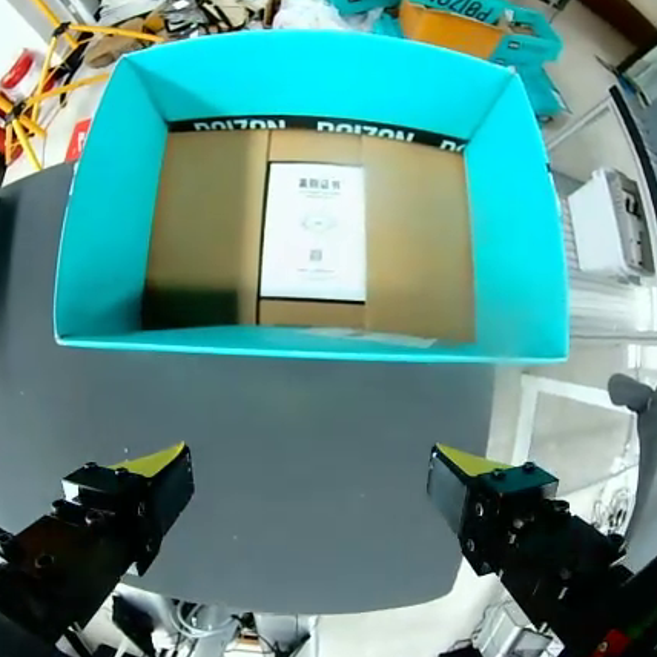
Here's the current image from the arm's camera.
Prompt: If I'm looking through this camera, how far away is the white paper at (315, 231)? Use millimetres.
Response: Relative to the camera, the white paper at (315, 231) sits at a depth of 345 mm.

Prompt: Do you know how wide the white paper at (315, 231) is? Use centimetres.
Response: The true width of the white paper at (315, 231) is 11.1 cm.

